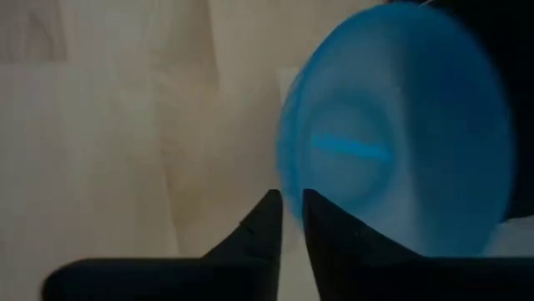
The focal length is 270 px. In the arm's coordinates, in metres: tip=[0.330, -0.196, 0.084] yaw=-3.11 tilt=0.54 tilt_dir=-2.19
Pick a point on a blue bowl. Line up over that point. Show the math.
Blue bowl: at (395, 142)
Where the gripper would land: (244, 189)
Gap right in the image ~ 0.089 m
Gap up in the image ~ 0.031 m
Image right, in the arm's axes = (cos(yaw), sin(yaw)) = (cos(-3.11), sin(-3.11)) = (-1.000, -0.032)
Image up, in the arm's axes = (-sin(yaw), cos(yaw)) = (0.032, -1.000)
Move = gap right * image right + gap up * image up = 0.089 * (-1.000, -0.032) + 0.031 * (0.032, -1.000) = (-0.088, -0.034) m
Goal = tip + move = (0.330, -0.196) + (-0.088, -0.034) = (0.242, -0.230) m
Length of the move = sqrt((-0.088)**2 + (-0.034)**2) = 0.094 m
Lined up before the move (within 0.02 m)? 0.094 >= 0.02, so no
